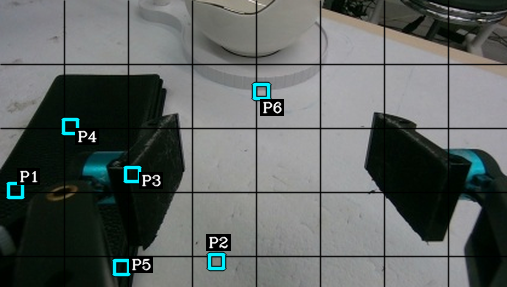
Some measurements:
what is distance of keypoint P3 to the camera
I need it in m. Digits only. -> 0.071
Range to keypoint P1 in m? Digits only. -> 0.158
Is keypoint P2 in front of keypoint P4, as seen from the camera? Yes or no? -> yes
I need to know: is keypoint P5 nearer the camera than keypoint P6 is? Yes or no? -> yes
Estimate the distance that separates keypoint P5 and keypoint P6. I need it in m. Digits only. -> 0.184
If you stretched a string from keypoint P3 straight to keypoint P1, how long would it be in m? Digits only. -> 0.142
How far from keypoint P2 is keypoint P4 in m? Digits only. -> 0.144
